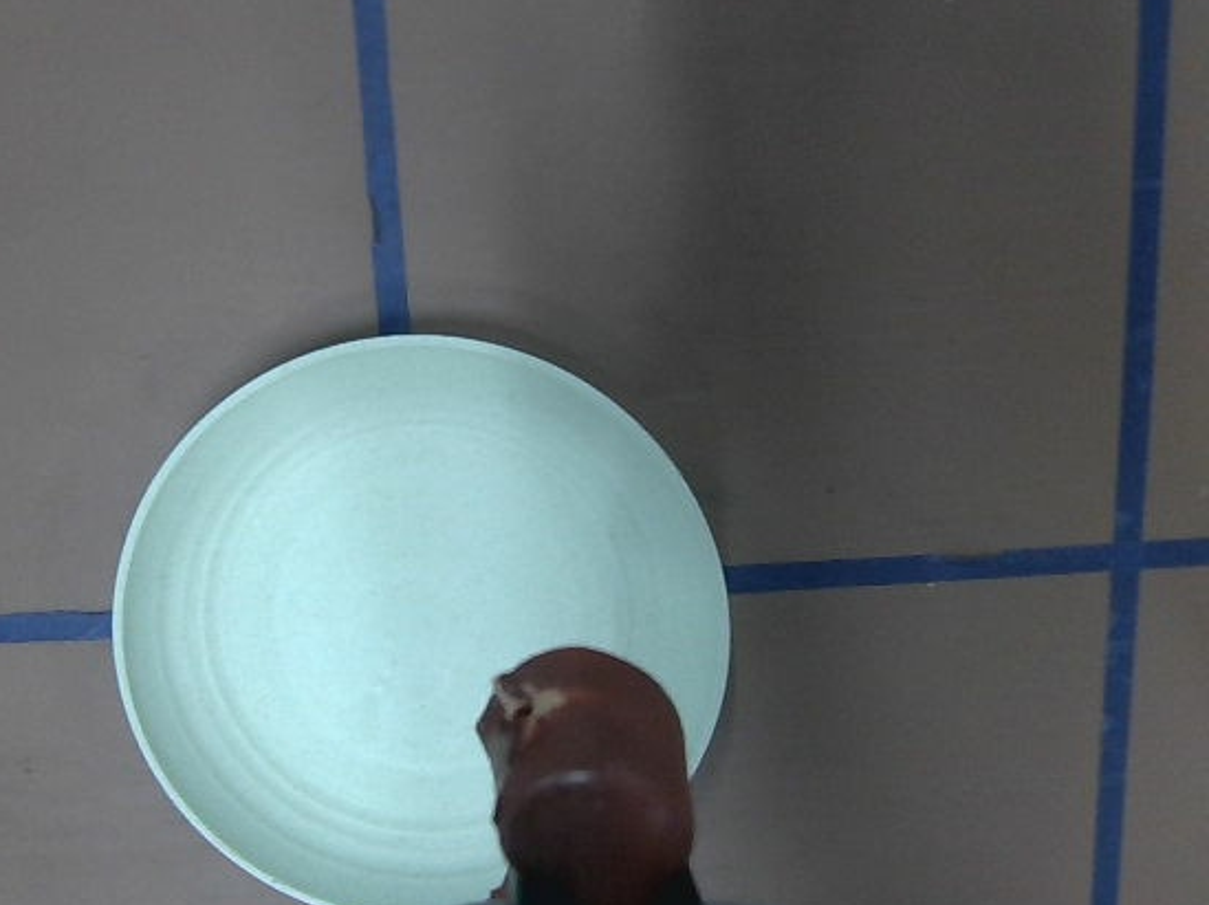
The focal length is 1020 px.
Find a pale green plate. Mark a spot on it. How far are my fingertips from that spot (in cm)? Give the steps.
Where the fingertips would meet: pixel (589, 862), depth: about 16.0 cm
Pale green plate: pixel (404, 516), depth: about 34.4 cm
Forward = object depth - fingertip depth = 34.4 - 16.0 = 18.4 cm
Right of the fingertips: about -4.9 cm
Down from the fingertips: about -5.0 cm
Distance = sqrt(forward^2 + right^2 + down^2) = sqrt(18.4^2 + (-4.9)^2 + (-5.0)^2) = 19.7 cm
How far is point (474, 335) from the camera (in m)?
0.34
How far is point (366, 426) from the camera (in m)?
0.34
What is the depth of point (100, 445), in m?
0.35
